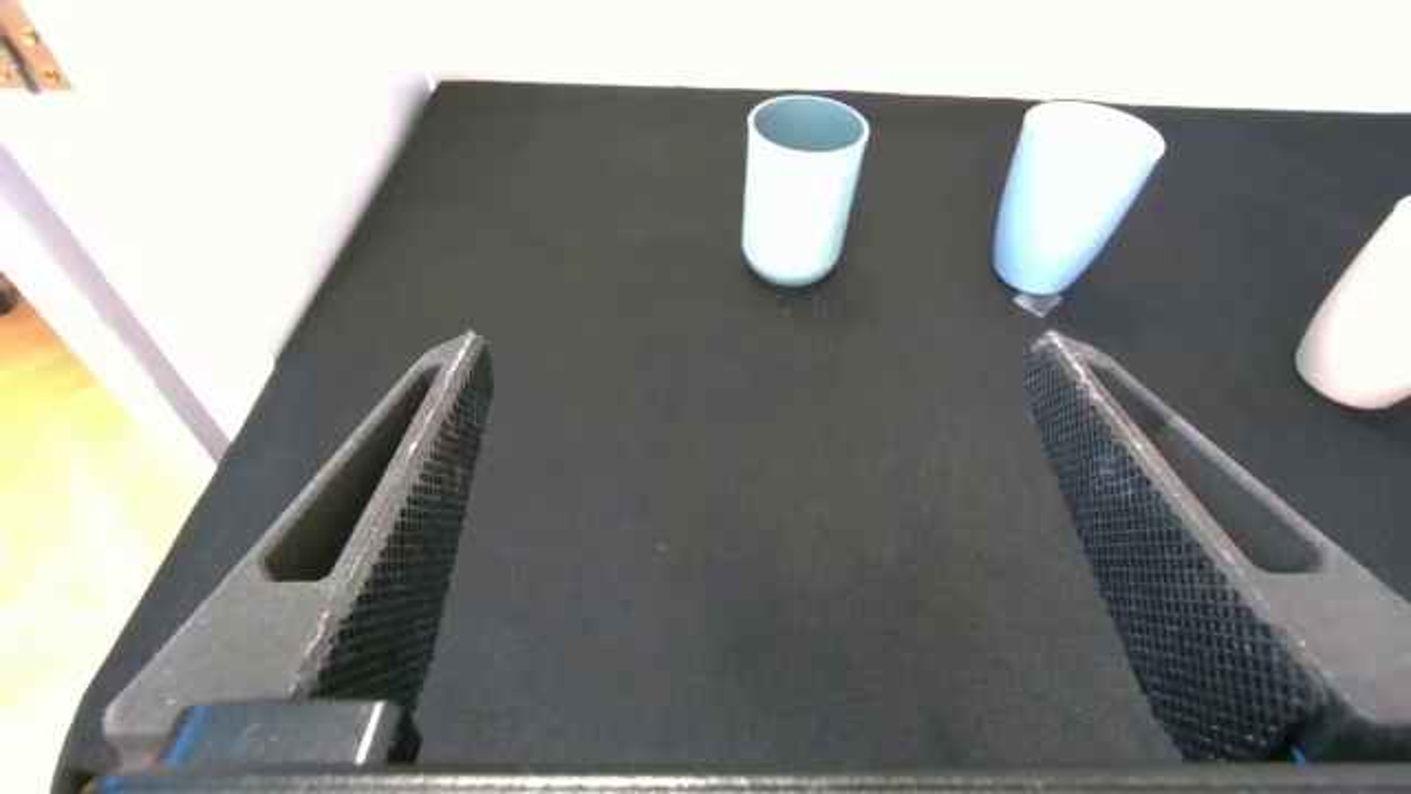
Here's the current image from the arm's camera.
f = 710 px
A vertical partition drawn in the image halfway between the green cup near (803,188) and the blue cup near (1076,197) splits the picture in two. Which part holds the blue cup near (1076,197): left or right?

Right

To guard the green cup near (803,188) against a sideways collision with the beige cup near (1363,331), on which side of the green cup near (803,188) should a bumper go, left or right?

Right

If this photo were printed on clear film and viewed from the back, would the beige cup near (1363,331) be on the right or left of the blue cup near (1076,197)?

Left

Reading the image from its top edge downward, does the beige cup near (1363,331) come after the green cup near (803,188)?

Yes

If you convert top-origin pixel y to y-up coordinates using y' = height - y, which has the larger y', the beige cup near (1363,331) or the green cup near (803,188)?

The green cup

